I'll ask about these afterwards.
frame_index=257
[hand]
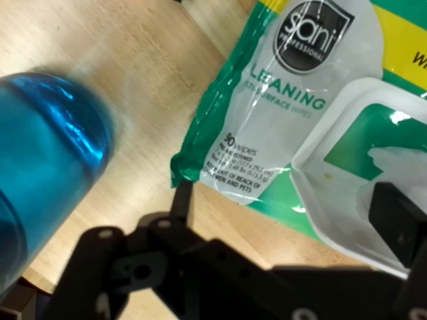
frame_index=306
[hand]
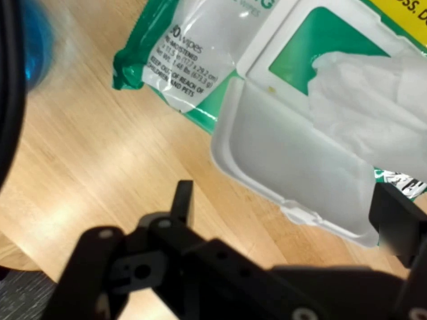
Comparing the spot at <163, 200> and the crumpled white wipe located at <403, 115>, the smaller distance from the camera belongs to the crumpled white wipe located at <403, 115>.
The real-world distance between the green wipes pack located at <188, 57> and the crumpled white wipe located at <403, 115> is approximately 4.4 inches.
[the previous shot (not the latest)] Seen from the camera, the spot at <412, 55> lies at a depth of 5.9 inches.
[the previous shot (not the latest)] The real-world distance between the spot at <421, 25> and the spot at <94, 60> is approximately 7.4 inches.
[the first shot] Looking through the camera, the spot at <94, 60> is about 8.8 inches away.
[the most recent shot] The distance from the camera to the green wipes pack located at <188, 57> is 7.0 inches.
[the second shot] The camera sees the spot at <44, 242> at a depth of 12.6 inches.
